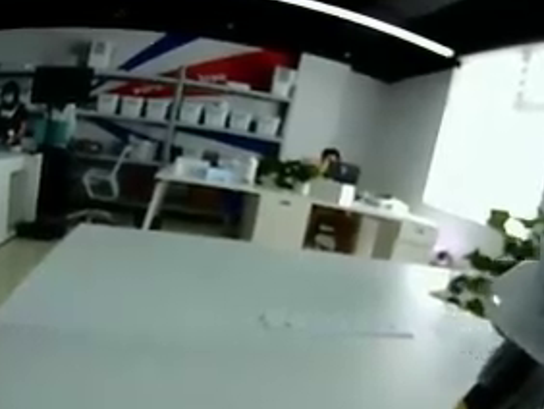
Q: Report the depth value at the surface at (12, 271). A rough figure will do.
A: I'd estimate 8 ft.
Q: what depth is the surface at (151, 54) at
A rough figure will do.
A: The camera is 18 ft from the surface at (151, 54).
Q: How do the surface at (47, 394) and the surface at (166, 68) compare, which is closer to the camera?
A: The nearer one is the surface at (47, 394).
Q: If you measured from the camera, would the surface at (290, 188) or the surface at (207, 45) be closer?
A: the surface at (290, 188)
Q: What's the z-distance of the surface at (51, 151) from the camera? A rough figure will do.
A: Approximately 12 ft.
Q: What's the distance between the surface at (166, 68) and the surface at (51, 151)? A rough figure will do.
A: Roughly 8 ft in a straight line.
